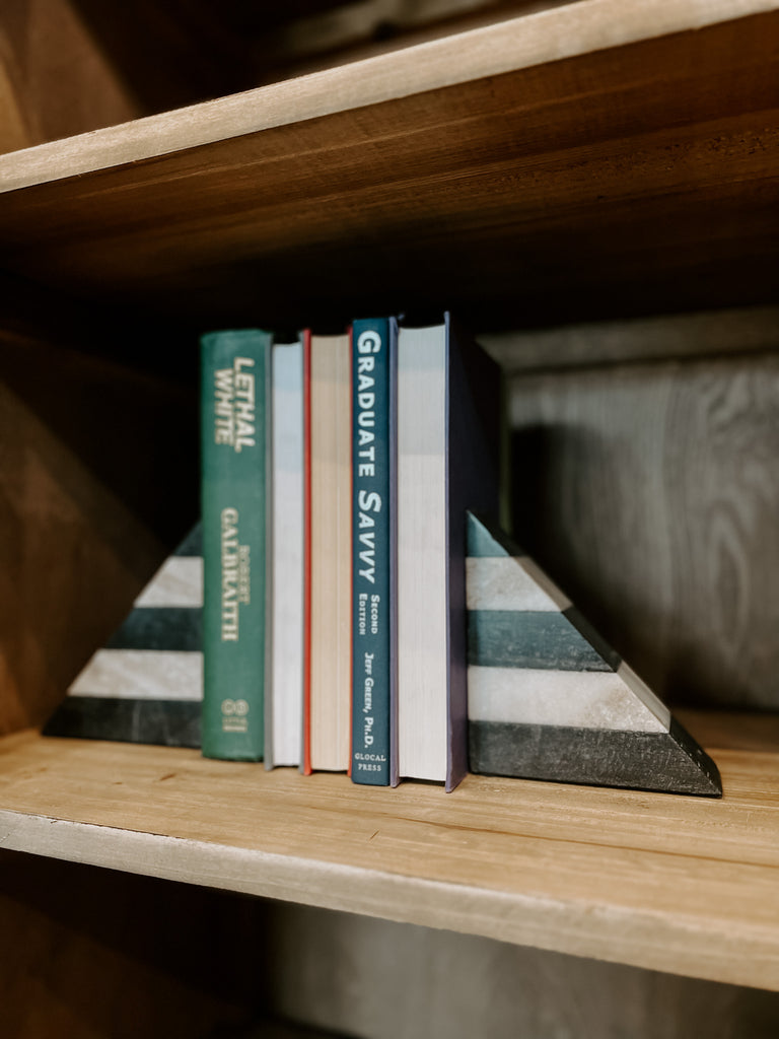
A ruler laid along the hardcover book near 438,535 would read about 0.23 m.
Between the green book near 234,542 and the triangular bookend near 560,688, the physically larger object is the green book.
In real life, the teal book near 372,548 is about 0.24 m long.
